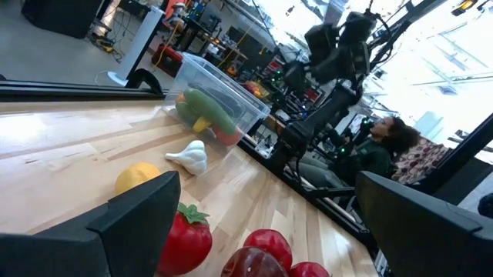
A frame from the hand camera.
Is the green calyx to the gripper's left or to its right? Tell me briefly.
Left, I think.
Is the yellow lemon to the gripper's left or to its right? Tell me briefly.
Left, I think.
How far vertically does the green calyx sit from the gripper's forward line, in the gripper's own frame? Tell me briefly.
Around 11.3 centimeters down, I think.
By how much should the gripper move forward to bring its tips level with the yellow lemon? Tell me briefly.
Approximately 17.7 centimeters.
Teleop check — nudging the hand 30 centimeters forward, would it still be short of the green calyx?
No.
